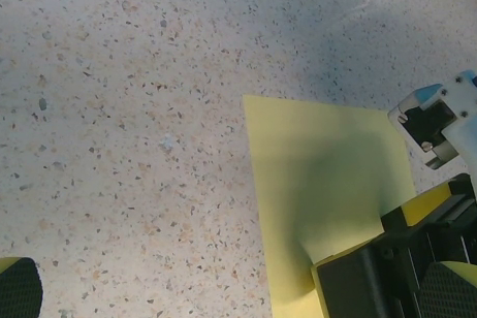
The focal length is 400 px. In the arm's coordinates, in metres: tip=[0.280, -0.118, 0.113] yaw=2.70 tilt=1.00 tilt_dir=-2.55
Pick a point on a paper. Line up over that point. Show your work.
Paper: at (331, 168)
Spot straight below the gripper: (79, 274)
Offset right in the image ≈ 0.174 m
Offset up in the image ≈ 0.074 m
Image right, in the arm's axes = (cos(yaw), sin(yaw)) = (cos(2.70), sin(2.70)) = (-0.904, 0.427)
Image up, in the arm's axes = (-sin(yaw), cos(yaw)) = (-0.427, -0.904)
Move = offset right * image right + offset up * image up = 0.174 * (-0.904, 0.427) + 0.074 * (-0.427, -0.904) = (-0.189, 0.007) m
Target = tip + move = (0.280, -0.118) + (-0.189, 0.007) = (0.091, -0.111) m
Distance to move = sqrt((-0.189)^2 + 0.007^2) = 0.189 m
Lined up to begin with (within 0.02 m)? 0.189 >= 0.02, so no
